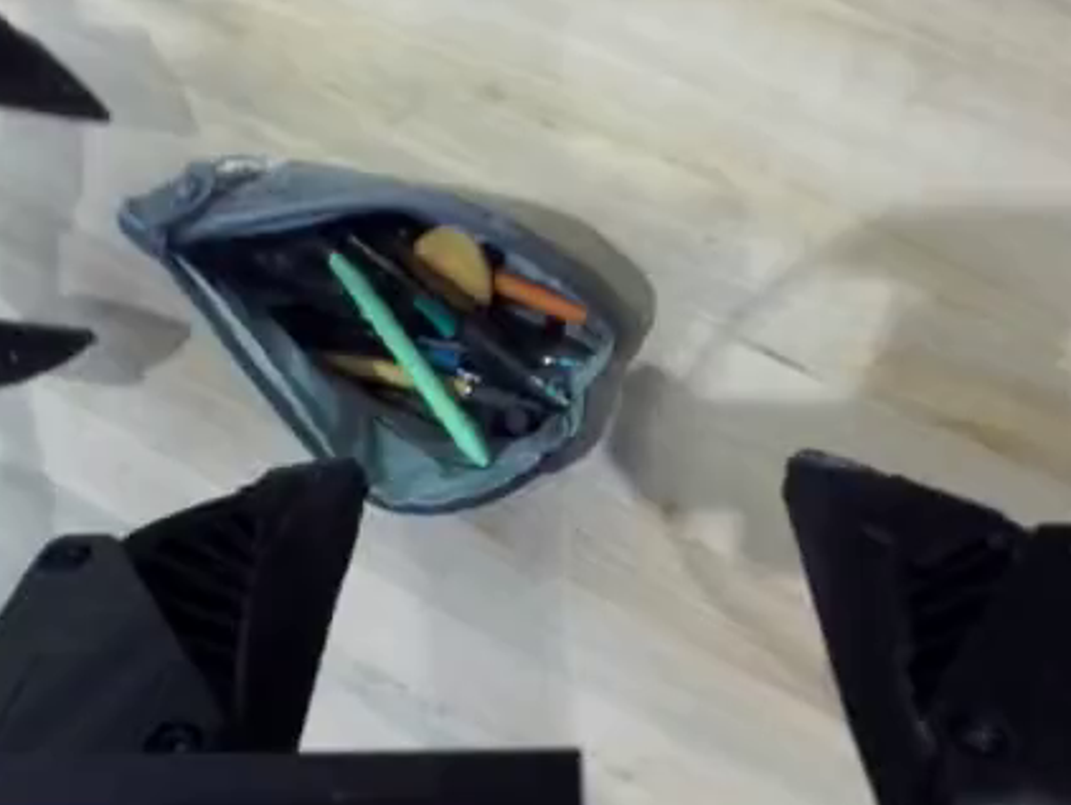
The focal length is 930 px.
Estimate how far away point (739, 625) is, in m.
0.417
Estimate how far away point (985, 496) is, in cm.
38.2
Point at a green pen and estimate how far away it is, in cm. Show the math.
Pixel: (458, 422)
Edges: (331, 251), (487, 464)
Span in the image = √((487 − 331)² + (464 − 251)²) = 264 px
True span ≈ 11.4 cm
Distance from the camera = focal length × true span ÷ span in the image = 930 × 11.4 ÷ 264 = 40.2 cm
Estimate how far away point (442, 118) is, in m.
0.432
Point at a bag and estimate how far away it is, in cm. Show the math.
Pixel: (237, 214)
Edges: (195, 303), (617, 390)
Span in the image = √((617 − 195)² + (390 − 303)²) = 431 px
True span ≈ 18.2 cm
Distance from the camera = focal length × true span ÷ span in the image = 930 × 18.2 ÷ 431 = 39.3 cm
